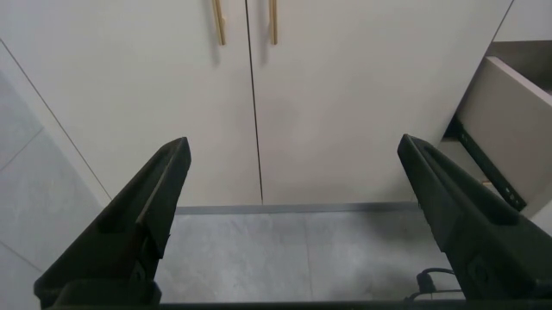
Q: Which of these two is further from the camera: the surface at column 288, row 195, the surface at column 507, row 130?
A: the surface at column 288, row 195
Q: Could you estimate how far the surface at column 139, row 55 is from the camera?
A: 46.8 centimetres
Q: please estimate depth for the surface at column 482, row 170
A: 53.3 centimetres
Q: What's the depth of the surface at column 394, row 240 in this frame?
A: 79.3 centimetres
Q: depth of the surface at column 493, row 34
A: 46.5 centimetres
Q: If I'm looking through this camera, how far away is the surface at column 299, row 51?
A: 47.3 centimetres
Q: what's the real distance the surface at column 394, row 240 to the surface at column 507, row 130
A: 42.8 centimetres
